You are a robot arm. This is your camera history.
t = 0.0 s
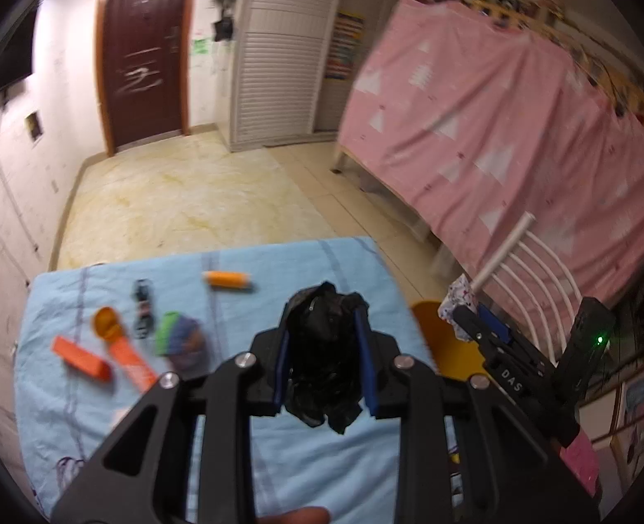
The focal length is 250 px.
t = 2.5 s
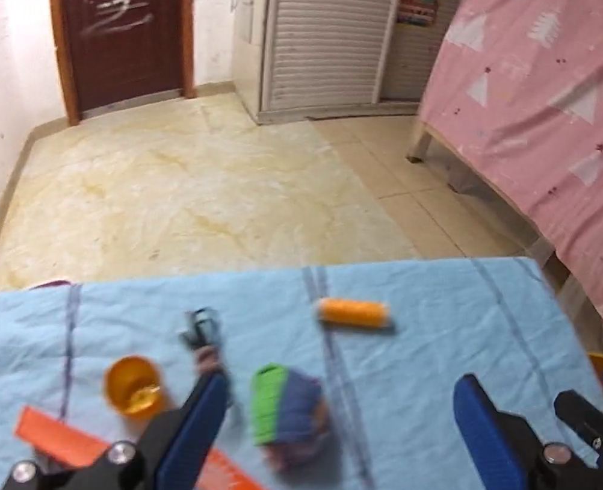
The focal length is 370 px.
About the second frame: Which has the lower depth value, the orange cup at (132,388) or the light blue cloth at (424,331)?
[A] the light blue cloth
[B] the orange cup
[B]
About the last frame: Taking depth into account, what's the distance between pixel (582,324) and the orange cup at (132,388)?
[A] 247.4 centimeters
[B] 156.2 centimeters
[B]
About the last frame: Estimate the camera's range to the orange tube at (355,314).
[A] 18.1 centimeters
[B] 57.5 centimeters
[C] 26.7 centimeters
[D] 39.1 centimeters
[C]
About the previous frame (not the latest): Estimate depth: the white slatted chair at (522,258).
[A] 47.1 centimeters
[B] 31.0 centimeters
[A]
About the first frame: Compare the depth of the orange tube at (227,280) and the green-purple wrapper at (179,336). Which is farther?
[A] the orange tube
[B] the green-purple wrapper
[A]
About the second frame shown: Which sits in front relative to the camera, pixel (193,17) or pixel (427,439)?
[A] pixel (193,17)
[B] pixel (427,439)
[B]
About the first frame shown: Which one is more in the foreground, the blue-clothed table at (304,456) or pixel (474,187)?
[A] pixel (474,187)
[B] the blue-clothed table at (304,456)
[B]
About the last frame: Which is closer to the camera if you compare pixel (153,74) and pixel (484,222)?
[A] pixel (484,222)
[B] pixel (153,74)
[A]
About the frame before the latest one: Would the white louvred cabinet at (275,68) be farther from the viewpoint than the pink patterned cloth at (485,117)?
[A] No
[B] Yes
[B]
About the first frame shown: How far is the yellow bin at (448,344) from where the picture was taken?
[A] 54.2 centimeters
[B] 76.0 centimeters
[A]
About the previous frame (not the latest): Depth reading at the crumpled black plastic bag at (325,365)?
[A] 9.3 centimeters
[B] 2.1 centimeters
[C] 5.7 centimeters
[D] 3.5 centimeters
[A]
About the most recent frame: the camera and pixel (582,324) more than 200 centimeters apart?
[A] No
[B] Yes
[A]
